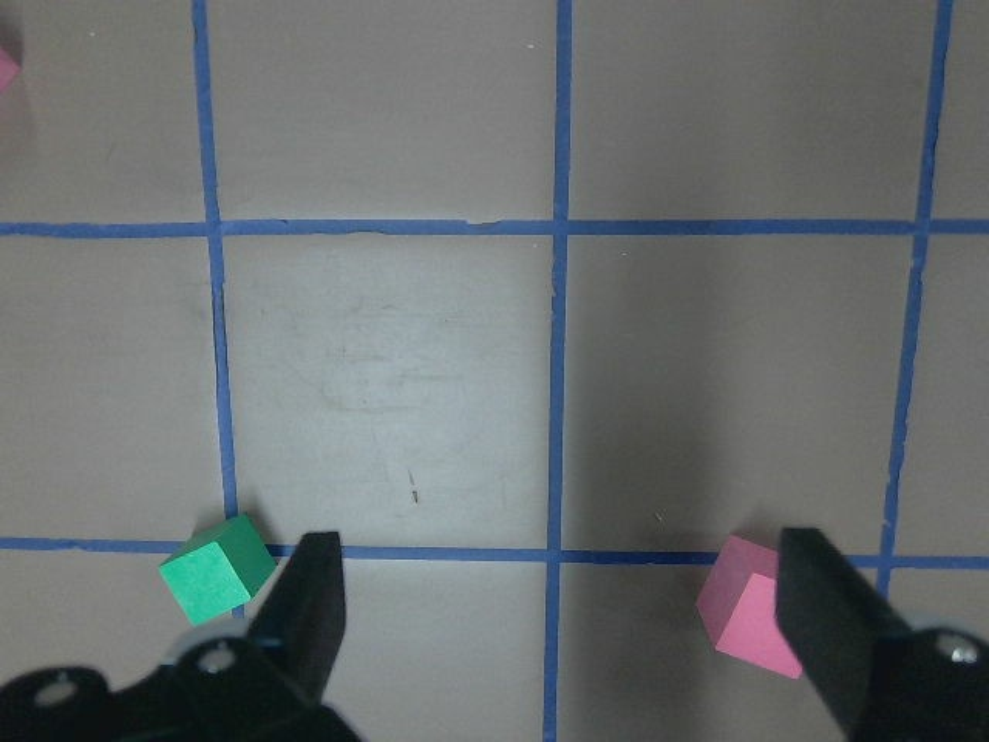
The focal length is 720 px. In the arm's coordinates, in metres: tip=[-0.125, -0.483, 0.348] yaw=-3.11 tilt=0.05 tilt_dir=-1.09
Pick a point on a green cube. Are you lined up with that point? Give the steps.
Green cube: at (221, 568)
Spot straight below the gripper: (546, 344)
Error right in the image ≈ -0.224 m
Error up in the image ≈ -0.147 m
Image right, in the arm's axes = (cos(yaw), sin(yaw)) = (cos(-3.11), sin(-3.11)) = (-1.000, -0.032)
Image up, in the arm's axes = (-sin(yaw), cos(yaw)) = (0.032, -1.000)
Move = error right * image right + error up * image up = -0.224 * (-1.000, -0.032) + (-0.147) * (0.032, -1.000) = (0.219, 0.154) m
Target = tip + move = (-0.125, -0.483) + (0.219, 0.154) = (0.094, -0.329) m
Distance to move = sqrt(0.219^2 + 0.154^2) = 0.268 m
Lined up (within 0.02 m)? 0.268 >= 0.02, so no
